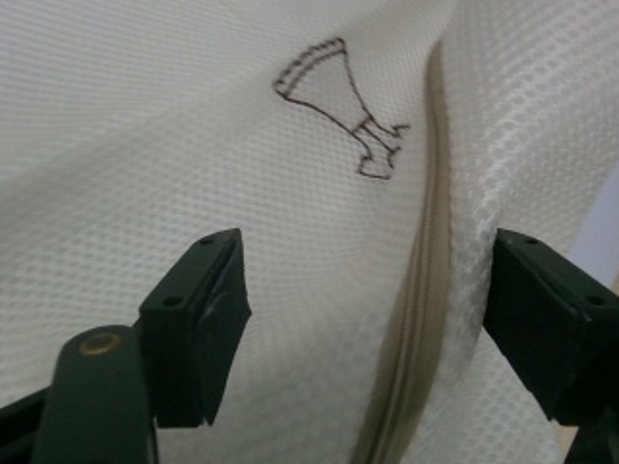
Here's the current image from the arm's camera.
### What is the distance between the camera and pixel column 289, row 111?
21.8 cm

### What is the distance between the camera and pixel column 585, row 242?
22.5 cm

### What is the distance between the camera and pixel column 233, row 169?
19.7 cm

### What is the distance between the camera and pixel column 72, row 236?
16.5 cm

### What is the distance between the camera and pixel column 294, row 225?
19.2 cm

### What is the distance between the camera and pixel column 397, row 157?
21.7 cm

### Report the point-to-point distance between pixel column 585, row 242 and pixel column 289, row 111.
17.6 cm

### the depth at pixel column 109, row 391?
5.7 cm

